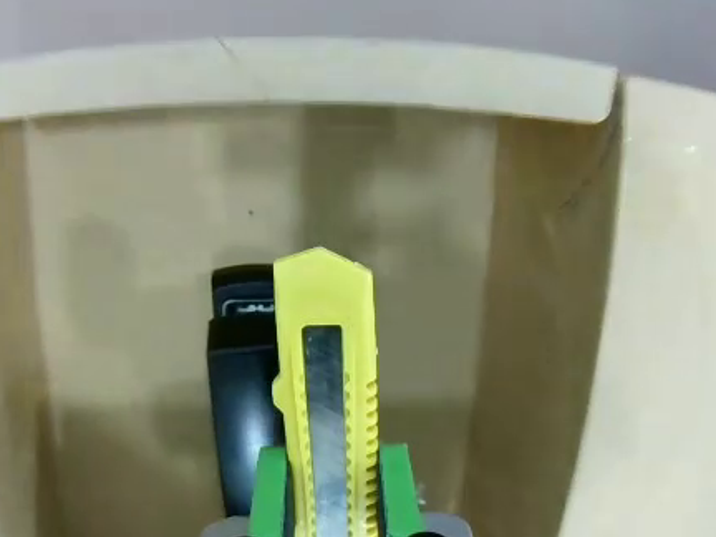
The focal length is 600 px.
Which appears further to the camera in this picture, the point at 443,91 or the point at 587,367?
the point at 587,367

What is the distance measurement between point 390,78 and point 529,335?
0.345 feet

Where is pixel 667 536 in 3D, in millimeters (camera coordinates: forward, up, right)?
(181, -94, 113)

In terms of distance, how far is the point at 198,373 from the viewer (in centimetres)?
22.8

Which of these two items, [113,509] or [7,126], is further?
[113,509]

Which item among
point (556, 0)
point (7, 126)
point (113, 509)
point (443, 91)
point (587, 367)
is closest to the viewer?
point (443, 91)

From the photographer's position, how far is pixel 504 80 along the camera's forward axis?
0.14 metres

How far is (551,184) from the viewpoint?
0.18 meters

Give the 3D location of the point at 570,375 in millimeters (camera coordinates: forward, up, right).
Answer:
(168, -31, 63)

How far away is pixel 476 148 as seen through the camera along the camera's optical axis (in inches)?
8.73

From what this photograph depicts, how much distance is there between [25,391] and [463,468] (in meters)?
0.18

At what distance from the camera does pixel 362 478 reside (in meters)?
0.14

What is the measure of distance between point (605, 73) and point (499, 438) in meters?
0.14

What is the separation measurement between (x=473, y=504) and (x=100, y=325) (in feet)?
0.56

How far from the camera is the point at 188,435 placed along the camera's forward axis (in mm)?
233

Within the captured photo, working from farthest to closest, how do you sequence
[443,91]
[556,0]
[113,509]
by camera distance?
1. [113,509]
2. [556,0]
3. [443,91]

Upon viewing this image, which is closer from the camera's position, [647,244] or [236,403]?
[647,244]

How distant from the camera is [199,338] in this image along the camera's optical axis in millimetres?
226

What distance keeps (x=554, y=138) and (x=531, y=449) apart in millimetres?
102

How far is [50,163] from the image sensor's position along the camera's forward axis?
20.3 cm

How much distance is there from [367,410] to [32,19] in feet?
0.61

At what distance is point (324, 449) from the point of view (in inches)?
5.57

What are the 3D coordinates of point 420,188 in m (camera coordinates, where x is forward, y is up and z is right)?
(0.223, 0.030, 0.023)
